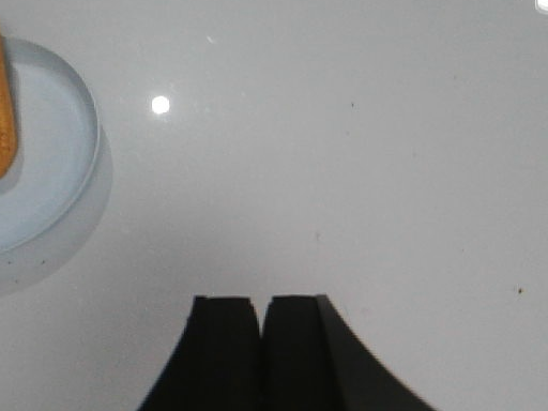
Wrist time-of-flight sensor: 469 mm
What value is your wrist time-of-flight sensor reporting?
469 mm
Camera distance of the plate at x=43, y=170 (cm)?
39.8 cm
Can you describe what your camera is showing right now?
I see a mostly bare, pale, lightly speckled surface with a light-coloured round plate holding an orange-brown item cut off at the left edge, and dark gripper fingers at the bottom.
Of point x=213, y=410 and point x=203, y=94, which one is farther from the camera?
point x=203, y=94
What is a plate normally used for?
It is normally used for holding or serving food.
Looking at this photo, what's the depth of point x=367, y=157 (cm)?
42.3 cm
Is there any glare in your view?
Yes, there is a small bright reflection of a light on the surface towards the upper left.
